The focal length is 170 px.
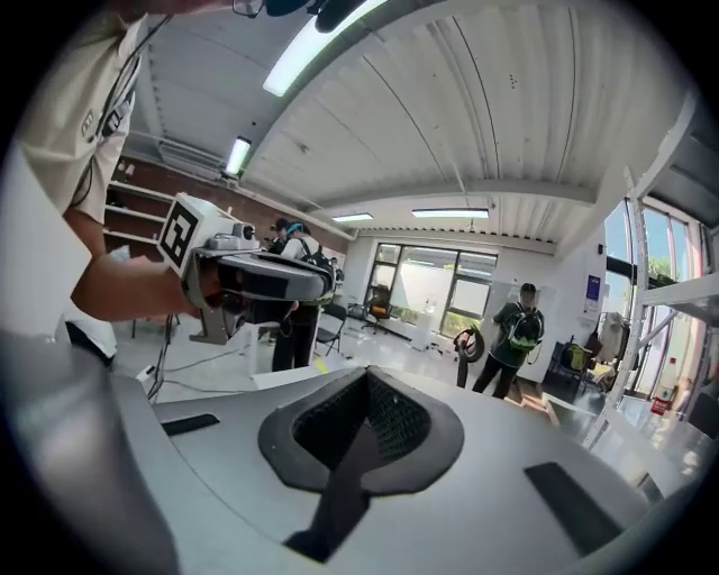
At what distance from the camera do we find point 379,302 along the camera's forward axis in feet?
15.894

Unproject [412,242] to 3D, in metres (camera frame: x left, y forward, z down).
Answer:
(-1.331, 4.702, -1.320)

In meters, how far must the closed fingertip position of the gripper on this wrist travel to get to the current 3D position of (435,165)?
2.581

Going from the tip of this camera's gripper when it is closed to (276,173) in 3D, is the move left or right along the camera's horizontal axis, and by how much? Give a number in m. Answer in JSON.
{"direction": "left", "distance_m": 1.829}

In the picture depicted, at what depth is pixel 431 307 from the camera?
12.011 ft

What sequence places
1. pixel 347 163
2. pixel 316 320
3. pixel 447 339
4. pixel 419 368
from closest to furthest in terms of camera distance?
pixel 316 320 → pixel 347 163 → pixel 419 368 → pixel 447 339

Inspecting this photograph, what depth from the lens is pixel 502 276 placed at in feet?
9.933

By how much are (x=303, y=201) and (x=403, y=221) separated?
2.744 meters

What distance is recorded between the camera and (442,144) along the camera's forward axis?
147.4 centimetres

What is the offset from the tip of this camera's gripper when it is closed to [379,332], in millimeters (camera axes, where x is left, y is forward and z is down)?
(-338, 4250, 1131)

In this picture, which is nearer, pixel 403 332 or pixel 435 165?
pixel 435 165

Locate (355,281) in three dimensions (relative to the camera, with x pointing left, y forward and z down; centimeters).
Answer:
(36.5, 564.9, -21.9)

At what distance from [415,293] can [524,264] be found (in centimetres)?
273.0

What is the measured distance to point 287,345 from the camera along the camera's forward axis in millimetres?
1455

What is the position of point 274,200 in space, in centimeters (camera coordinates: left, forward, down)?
(233.9, 374.3, -223.1)

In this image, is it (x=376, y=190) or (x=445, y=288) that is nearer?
(x=376, y=190)

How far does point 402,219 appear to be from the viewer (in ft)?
13.268

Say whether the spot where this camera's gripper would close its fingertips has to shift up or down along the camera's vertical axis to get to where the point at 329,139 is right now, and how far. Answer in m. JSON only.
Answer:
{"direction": "up", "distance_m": 2.021}

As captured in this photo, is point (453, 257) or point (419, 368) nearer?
point (419, 368)

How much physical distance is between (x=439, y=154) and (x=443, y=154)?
4.1cm

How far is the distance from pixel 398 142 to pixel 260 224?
381.9cm

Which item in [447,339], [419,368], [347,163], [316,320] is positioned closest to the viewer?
[316,320]

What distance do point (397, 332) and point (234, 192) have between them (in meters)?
5.464

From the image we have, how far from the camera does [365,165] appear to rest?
226.4 cm

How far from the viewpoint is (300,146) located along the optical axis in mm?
2000

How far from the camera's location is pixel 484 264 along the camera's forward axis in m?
3.543

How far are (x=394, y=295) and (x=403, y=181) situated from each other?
10.557 feet
